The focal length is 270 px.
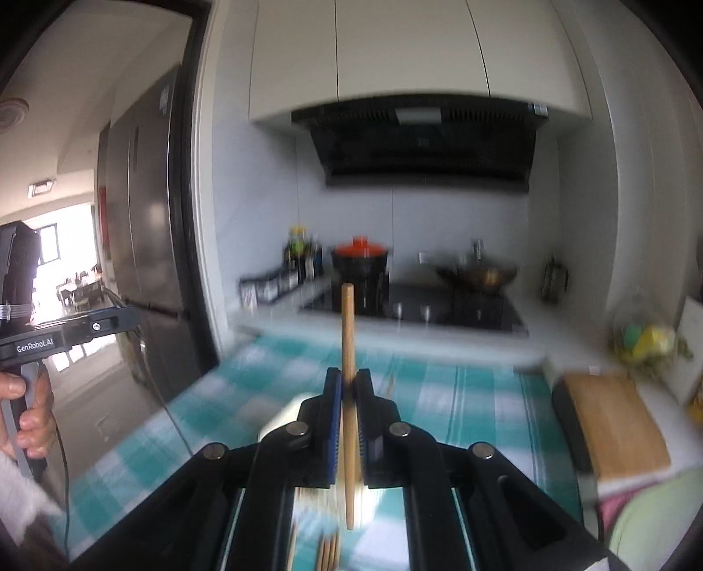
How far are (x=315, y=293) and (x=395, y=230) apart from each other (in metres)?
0.472

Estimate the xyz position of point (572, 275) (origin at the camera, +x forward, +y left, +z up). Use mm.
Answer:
(773, -876, 109)

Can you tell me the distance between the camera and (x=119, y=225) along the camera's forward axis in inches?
39.80

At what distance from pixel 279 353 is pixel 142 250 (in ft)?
2.820

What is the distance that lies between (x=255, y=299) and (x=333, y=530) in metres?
0.821

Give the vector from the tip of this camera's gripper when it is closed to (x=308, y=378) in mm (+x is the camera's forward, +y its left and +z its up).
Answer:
(528, 96, -153)

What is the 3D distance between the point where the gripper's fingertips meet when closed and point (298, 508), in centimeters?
34.6

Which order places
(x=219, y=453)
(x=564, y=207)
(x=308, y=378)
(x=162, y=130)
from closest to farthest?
1. (x=219, y=453)
2. (x=308, y=378)
3. (x=162, y=130)
4. (x=564, y=207)

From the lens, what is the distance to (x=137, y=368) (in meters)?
1.526

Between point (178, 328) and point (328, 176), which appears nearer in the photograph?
point (178, 328)

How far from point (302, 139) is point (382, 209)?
56.2 cm

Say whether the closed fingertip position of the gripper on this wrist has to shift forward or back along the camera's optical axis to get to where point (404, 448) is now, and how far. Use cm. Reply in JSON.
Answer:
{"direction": "back", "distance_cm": 5.7}

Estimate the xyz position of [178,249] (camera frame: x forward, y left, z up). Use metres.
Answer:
(0.837, 0.616, 0.198)

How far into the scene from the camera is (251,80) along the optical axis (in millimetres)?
782

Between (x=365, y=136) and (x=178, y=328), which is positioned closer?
(x=365, y=136)

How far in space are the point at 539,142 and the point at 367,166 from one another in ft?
2.667

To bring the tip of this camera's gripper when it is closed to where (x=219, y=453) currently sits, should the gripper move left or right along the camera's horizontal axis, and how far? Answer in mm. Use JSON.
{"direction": "left", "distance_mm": 39}

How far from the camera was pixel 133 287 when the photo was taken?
1105 mm

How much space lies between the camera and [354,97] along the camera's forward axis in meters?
0.710

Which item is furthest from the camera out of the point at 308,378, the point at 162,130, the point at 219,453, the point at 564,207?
the point at 564,207

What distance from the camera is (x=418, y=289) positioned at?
1.100m

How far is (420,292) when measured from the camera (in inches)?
41.69

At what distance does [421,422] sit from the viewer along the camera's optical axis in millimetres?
494

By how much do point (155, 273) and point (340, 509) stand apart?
44.94 inches

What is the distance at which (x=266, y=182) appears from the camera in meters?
1.046

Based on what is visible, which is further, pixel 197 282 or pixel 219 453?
pixel 197 282

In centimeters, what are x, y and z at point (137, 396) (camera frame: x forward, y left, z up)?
(156.4, 165.2, -73.5)
